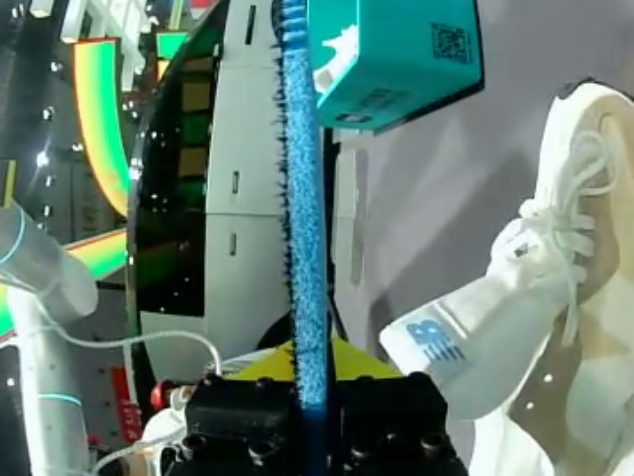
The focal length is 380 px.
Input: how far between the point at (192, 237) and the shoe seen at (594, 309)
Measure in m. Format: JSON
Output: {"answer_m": 2.63}
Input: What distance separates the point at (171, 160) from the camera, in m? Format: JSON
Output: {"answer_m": 2.48}
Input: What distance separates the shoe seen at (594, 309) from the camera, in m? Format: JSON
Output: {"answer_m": 0.14}
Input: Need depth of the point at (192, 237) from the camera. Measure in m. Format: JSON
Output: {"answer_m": 2.57}
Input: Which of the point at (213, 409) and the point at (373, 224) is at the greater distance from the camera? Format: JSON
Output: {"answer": "point at (373, 224)"}
